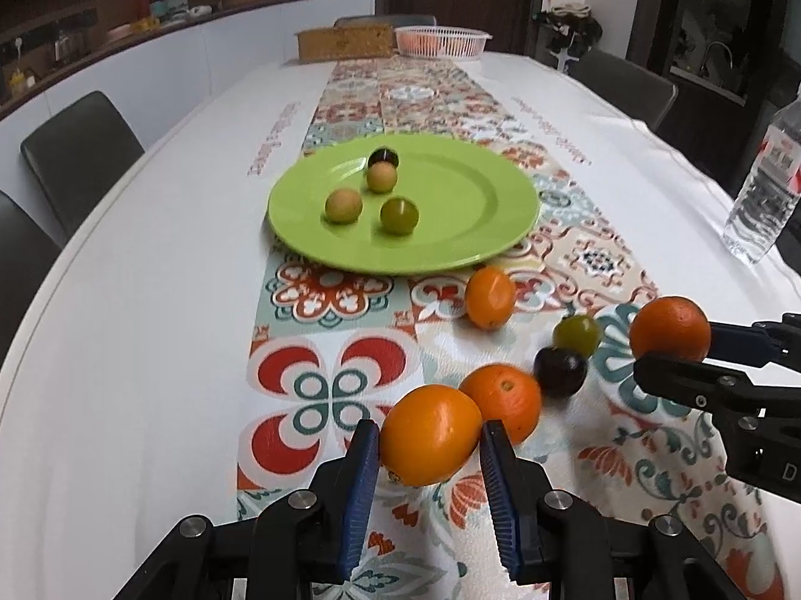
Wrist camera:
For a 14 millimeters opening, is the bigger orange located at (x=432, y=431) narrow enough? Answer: No
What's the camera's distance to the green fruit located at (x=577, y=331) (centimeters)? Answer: The green fruit located at (x=577, y=331) sits about 19.4 centimeters away.
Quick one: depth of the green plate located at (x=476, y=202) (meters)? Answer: Its depth is about 0.298 meters.
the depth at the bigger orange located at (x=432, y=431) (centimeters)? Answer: The camera is 11.0 centimeters from the bigger orange located at (x=432, y=431).
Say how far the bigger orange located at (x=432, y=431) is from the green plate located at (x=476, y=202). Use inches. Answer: Looks like 9.3 inches.
